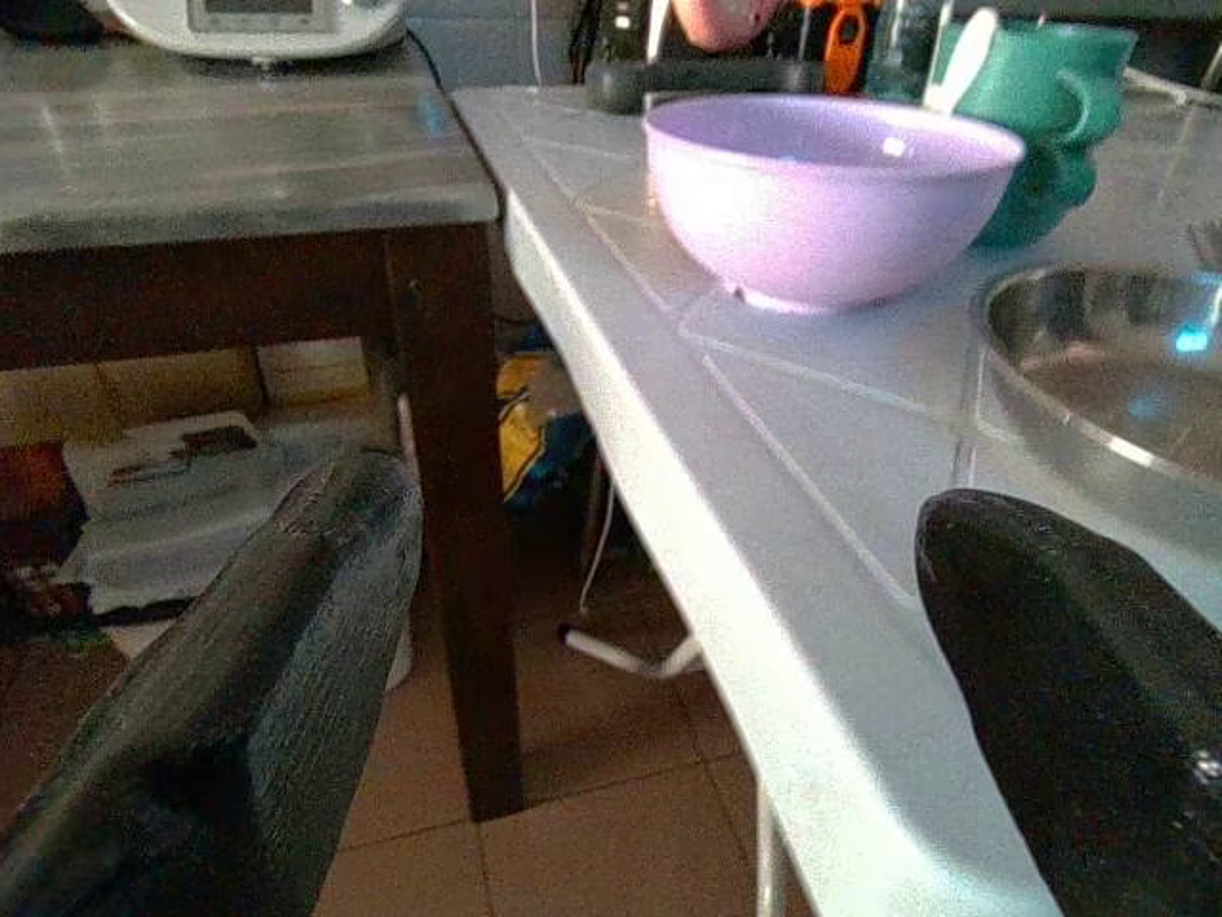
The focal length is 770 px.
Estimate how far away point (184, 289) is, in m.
0.410
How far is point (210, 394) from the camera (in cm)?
93.5
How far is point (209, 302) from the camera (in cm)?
41.9
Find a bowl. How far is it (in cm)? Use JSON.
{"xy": [821, 191], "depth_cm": 24.5}
